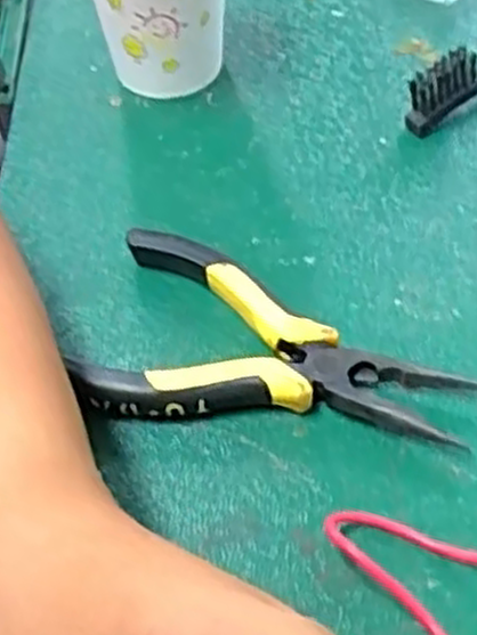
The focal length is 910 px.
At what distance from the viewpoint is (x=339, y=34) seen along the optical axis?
0.480m

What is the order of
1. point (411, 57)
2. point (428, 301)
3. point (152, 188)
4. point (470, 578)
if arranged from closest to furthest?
point (470, 578)
point (428, 301)
point (152, 188)
point (411, 57)

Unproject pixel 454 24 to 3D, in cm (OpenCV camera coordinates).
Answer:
(11.1, -15.0, 47.7)

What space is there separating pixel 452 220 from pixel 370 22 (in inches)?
5.83

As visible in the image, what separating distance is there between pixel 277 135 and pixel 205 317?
0.374 feet

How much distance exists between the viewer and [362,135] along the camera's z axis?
1.405ft

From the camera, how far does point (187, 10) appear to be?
0.411 meters

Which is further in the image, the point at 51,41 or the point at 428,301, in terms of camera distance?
the point at 51,41

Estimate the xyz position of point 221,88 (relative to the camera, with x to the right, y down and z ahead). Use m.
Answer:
(-0.008, -0.111, 0.454)

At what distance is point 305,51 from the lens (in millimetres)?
470

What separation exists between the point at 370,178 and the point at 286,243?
0.185 feet

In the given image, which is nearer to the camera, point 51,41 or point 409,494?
point 409,494

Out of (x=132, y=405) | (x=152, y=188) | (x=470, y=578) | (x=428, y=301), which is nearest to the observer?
(x=470, y=578)

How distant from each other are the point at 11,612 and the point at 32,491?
34mm

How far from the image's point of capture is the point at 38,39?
0.488 meters

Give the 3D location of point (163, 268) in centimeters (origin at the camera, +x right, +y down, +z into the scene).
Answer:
(-3.1, -2.0, 37.7)

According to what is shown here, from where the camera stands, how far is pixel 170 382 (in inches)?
12.69

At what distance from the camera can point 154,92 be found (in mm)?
448

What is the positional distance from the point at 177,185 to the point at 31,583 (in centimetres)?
24.6

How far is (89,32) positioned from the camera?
1.602 feet

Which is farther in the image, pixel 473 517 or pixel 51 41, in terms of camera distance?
pixel 51 41

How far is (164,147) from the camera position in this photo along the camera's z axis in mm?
428

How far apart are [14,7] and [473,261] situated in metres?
0.292
